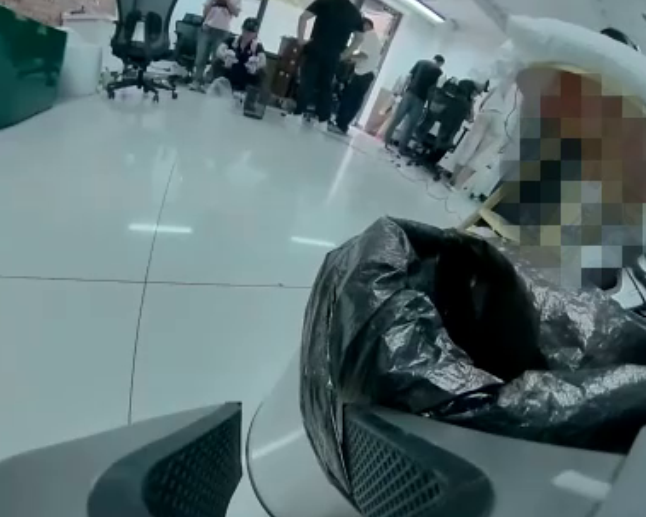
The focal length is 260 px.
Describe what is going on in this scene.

A gripper is positioned at a bin lined with a plastic bag in a bright indoor room with a shiny tiled floor. In the background, several people are standing or sitting near office chairs. Part of the right side of the picture is pixelated.

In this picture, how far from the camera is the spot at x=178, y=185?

Approx. 0.737 meters

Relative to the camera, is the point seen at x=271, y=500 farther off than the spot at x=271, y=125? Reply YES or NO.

NO

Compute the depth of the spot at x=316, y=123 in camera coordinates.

Approx. 3.045 meters

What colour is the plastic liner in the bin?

Black

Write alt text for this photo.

A robot gripper at a lined trash bin in an office-like room with people in the background.

